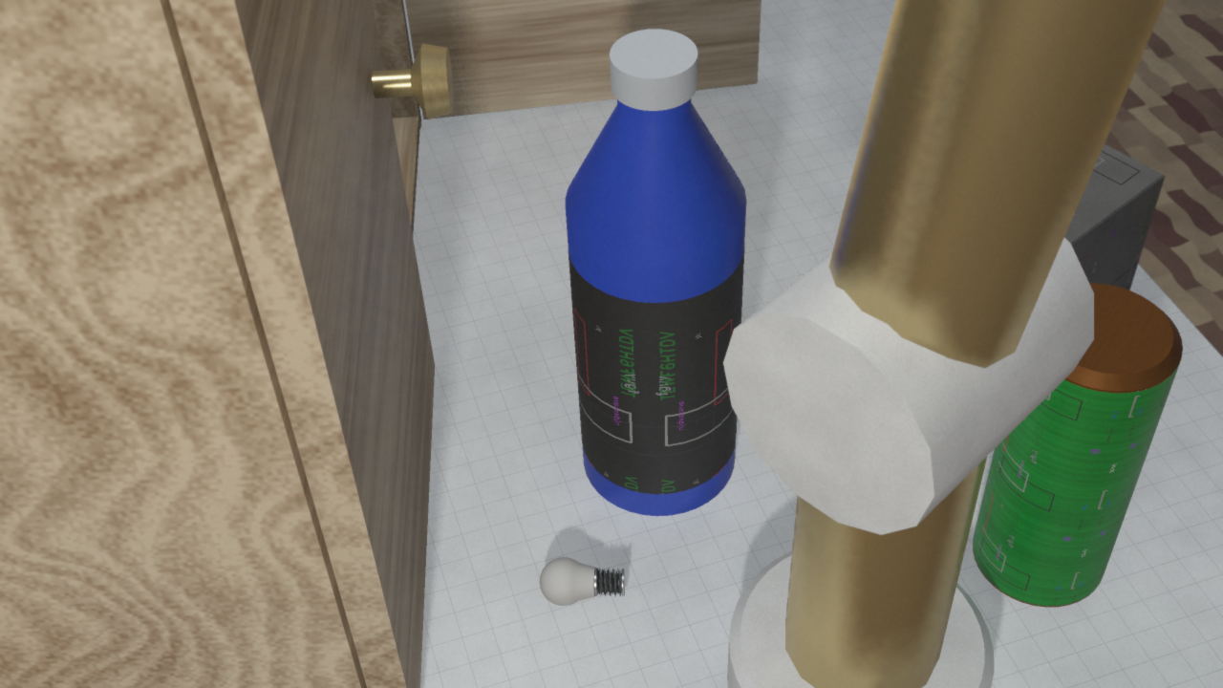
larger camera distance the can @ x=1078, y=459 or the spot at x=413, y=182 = spot at x=413, y=182
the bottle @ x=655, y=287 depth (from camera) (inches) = 20.3
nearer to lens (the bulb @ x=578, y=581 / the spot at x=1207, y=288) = bulb @ x=578, y=581
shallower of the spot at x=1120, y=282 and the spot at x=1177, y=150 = spot at x=1120, y=282
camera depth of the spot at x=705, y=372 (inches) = 21.8
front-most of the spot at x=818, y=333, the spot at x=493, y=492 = spot at x=818, y=333
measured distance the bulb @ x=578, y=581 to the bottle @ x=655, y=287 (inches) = 5.1
